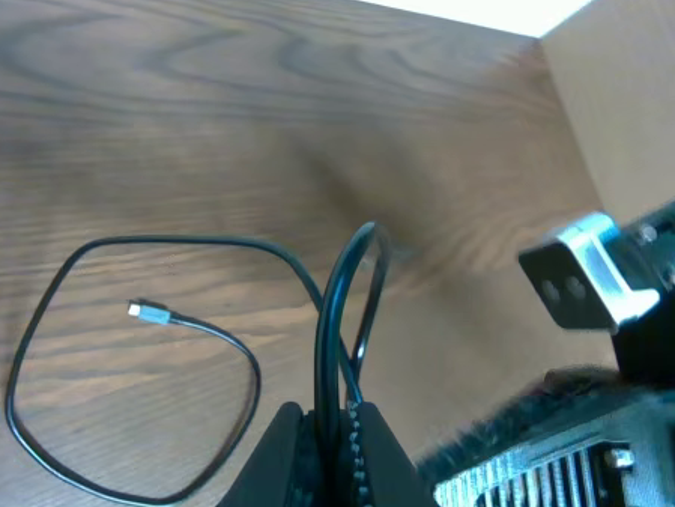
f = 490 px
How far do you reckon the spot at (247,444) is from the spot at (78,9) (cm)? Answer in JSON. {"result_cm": 35.8}
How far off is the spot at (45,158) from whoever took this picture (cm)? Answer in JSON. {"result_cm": 33.2}
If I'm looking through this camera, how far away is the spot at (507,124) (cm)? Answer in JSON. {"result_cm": 70.6}
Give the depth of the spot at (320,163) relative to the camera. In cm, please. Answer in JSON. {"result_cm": 47.8}
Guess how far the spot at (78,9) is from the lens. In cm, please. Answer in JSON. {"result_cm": 37.6}
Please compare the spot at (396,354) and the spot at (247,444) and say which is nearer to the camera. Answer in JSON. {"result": "spot at (247,444)"}
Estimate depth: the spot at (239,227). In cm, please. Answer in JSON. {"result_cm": 40.7}
